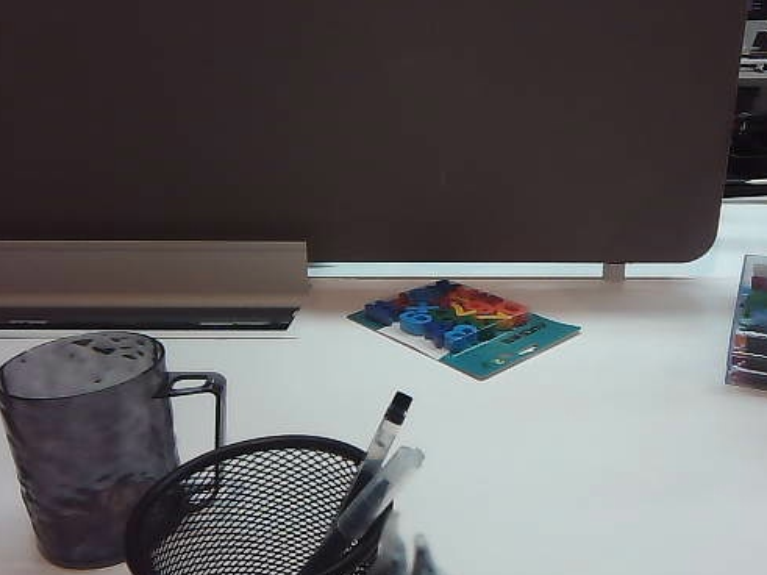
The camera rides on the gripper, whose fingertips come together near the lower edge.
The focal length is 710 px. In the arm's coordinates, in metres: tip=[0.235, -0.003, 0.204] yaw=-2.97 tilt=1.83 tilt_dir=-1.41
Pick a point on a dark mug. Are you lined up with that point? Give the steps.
Dark mug: at (83, 400)
Spot straight below the gripper: below the image
Offset right in the image: about -0.175 m
Offset up in the image: about 0.215 m
Image right, in the arm's axes = (cos(yaw), sin(yaw)) = (cos(-2.97), sin(-2.97)) = (-0.985, -0.171)
Image up, in the arm's axes = (-sin(yaw), cos(yaw)) = (0.171, -0.985)
Move = offset right * image right + offset up * image up = -0.175 * (-0.985, -0.171) + 0.215 * (0.171, -0.985) = (0.209, -0.182) m
Target = tip + move = (0.235, -0.003) + (0.209, -0.182) = (0.444, -0.185) m
Length of the move = sqrt(0.209^2 + (-0.182)^2) = 0.277 m
Lined up (within 0.02 m)? 0.277 >= 0.02, so no
